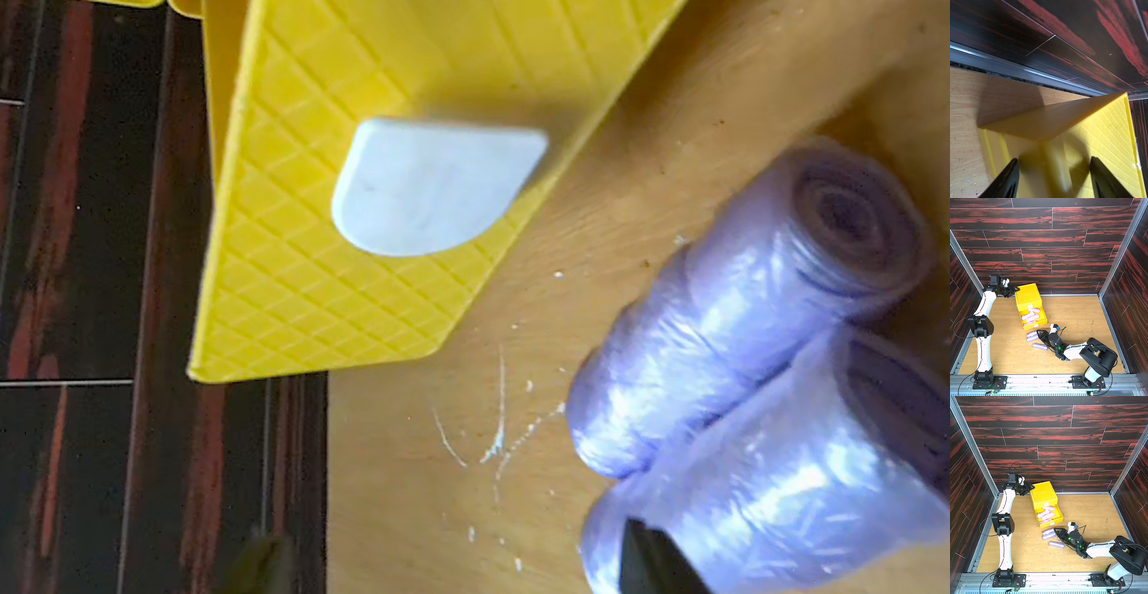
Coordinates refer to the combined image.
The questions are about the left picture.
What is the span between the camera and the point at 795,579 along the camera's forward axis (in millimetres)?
163

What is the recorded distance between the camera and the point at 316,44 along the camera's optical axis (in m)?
0.108

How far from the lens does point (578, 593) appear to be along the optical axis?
0.909 feet

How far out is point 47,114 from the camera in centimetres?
60.5

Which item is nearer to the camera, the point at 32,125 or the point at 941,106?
the point at 941,106

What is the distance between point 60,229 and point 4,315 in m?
0.076

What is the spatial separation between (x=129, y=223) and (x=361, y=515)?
320 mm

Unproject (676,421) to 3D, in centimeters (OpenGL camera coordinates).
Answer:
(4.9, -2.6, -19.0)

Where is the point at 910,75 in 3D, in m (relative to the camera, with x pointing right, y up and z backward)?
(0.093, 0.045, -0.155)

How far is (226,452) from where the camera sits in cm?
65.7

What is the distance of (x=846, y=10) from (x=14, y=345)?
63.8cm

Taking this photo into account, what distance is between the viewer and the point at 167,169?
0.644m

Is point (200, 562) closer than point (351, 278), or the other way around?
point (351, 278)

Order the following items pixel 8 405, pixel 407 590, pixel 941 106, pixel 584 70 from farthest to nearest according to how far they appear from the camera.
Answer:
pixel 8 405 → pixel 407 590 → pixel 941 106 → pixel 584 70

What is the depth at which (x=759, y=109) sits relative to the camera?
7.56 inches

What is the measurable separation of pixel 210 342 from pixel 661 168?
0.142 meters

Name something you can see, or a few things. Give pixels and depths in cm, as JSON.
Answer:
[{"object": "lavender roll", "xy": [800, 484], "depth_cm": 14.8}]

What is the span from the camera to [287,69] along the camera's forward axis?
0.111m
